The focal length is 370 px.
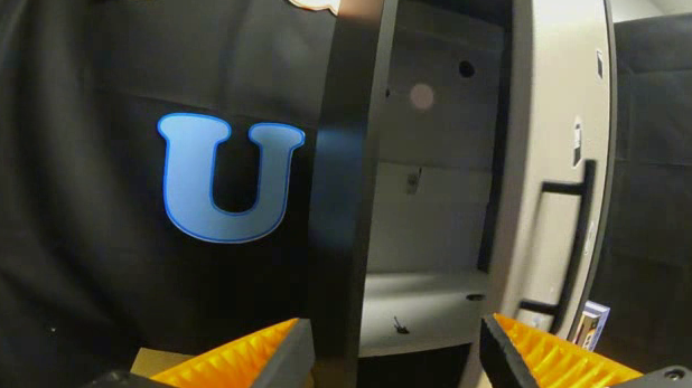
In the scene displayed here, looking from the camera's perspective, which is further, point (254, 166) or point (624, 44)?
point (624, 44)

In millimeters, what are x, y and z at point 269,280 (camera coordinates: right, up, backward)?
(-177, -225, -786)

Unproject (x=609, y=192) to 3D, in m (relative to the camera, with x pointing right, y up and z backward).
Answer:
(0.379, -0.010, -0.419)

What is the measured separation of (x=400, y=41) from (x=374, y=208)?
1.198 feet

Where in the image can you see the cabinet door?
(549, 115)

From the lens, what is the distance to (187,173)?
2.279 feet

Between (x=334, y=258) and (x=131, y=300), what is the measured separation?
0.57 metres

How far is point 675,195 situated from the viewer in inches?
33.00

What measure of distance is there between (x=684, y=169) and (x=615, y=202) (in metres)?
0.31

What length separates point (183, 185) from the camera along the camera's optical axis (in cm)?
69.5

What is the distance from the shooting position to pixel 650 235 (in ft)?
3.03

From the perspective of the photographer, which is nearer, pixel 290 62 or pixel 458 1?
pixel 458 1

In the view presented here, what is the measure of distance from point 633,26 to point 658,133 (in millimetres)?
517

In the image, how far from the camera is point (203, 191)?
712 millimetres

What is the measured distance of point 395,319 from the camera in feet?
1.57

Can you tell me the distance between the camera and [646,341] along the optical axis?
2.791 ft

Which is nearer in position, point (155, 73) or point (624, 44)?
point (155, 73)

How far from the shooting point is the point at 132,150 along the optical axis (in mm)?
644

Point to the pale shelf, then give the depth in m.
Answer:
(420, 305), 0.527 m
